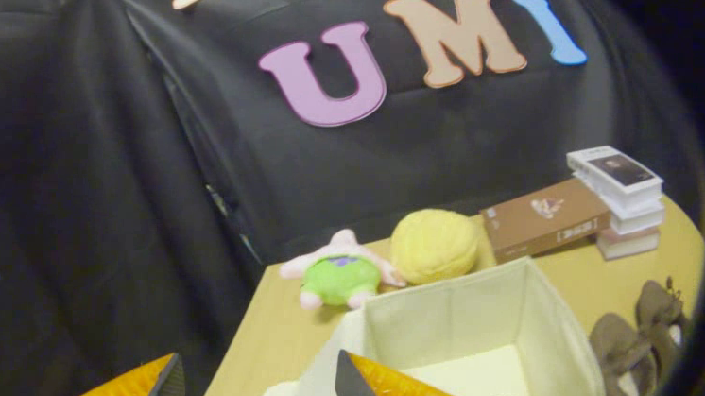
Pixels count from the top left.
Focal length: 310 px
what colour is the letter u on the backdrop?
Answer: purple
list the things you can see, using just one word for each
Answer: table, bin, plush, ball, box, books, shoes, letters, curtain, gripper
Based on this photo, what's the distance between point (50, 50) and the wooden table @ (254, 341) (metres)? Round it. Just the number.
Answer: 0.96
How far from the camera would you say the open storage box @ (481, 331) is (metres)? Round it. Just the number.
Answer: 0.32
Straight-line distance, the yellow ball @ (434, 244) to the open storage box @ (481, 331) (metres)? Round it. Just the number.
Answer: 0.21
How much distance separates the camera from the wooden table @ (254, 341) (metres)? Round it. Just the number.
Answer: 0.47
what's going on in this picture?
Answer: a gripper is over a table holding an open cream bin, soft toys, a brown box, a stack of books and a pair of shoes, with a dark cloth and big colourful letters behind it.
